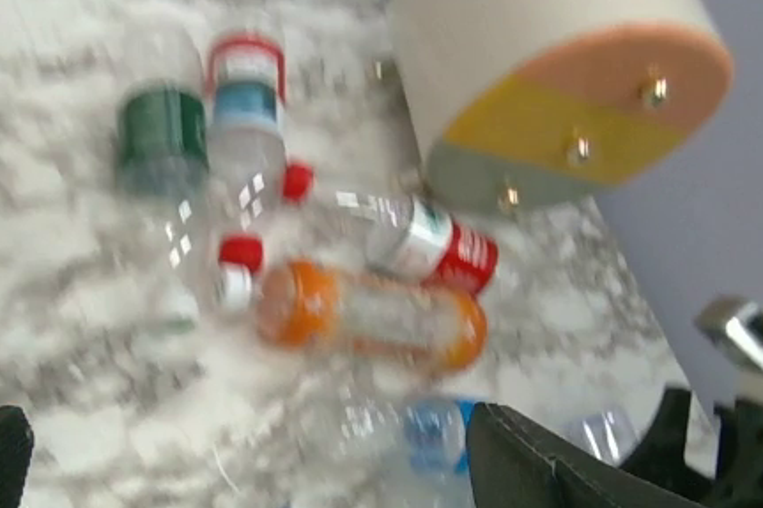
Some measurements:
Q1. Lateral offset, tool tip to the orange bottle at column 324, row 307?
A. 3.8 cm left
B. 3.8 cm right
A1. B. 3.8 cm right

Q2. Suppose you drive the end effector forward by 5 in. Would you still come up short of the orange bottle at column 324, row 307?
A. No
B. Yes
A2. B. Yes

